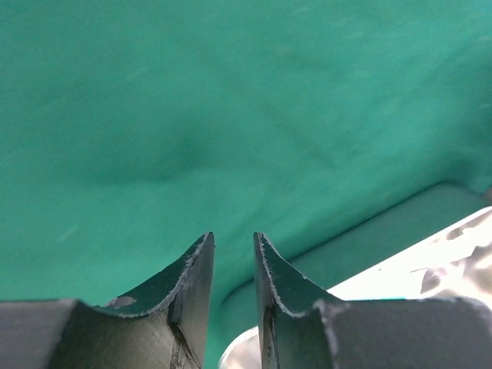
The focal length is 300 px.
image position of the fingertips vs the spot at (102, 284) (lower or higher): higher
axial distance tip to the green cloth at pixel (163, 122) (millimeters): 53
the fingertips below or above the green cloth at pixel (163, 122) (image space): below
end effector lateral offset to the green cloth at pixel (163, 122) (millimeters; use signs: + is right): -39
